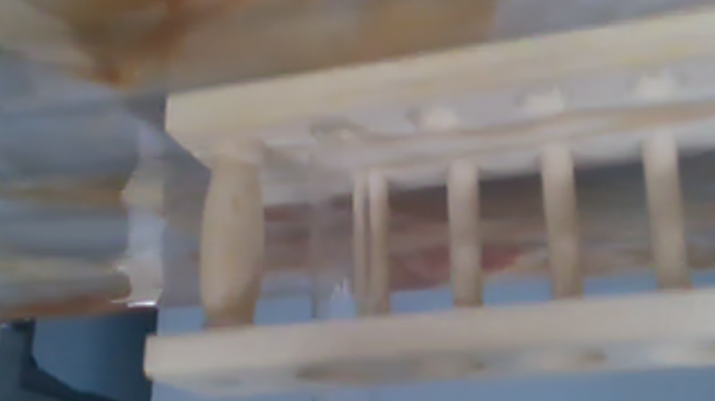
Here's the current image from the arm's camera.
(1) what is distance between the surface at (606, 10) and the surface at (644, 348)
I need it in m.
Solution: 0.085 metres.
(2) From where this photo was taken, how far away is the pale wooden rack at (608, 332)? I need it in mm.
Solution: 231 millimetres.
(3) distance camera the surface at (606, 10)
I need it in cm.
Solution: 25.7 centimetres.
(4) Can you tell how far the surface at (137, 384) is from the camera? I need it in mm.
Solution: 843 millimetres.
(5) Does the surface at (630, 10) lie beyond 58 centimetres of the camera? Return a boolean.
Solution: False
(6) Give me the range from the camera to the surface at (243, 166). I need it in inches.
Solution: 11.4 inches.
